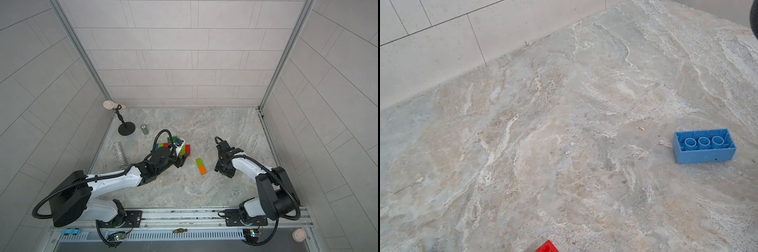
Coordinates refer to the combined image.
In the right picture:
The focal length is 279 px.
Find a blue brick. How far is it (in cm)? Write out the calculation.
Location: (704, 147)
Endpoints: (703, 129), (705, 162)
Size in the image = sqrt((705 - 703)^2 + (162 - 129)^2) = 33 px
Actual size: about 3.9 cm
Depth = focal length * actual size / size in the image = 279 * 3.9 / 33 = 33.0 cm
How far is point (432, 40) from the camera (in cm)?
45.4
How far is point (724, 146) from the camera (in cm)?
32.2
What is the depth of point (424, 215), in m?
0.309
